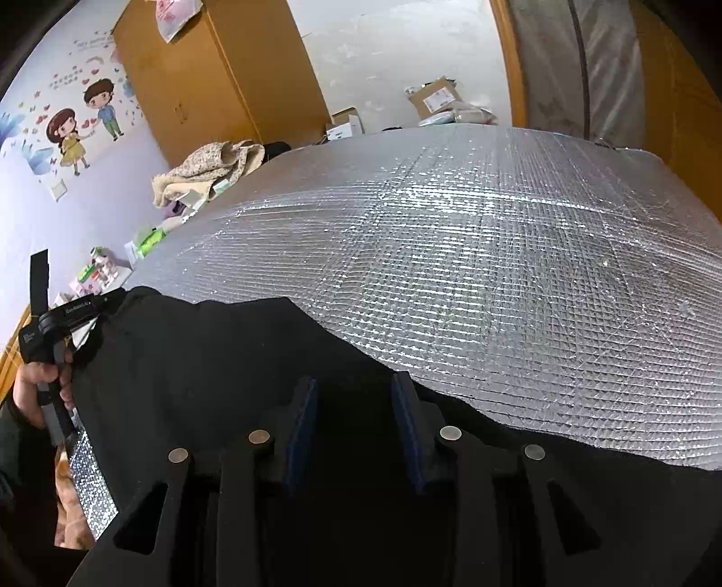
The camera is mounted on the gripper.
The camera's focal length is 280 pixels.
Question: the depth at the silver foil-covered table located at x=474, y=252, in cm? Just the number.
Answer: 17.6

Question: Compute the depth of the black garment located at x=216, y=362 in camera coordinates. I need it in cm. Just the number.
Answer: 15.8

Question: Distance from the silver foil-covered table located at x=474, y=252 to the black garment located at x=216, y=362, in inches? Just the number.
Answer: 7.2

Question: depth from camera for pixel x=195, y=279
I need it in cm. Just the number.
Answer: 26.9

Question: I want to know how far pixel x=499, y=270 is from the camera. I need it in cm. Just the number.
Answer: 16.1

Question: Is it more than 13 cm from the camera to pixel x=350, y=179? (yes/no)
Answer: yes

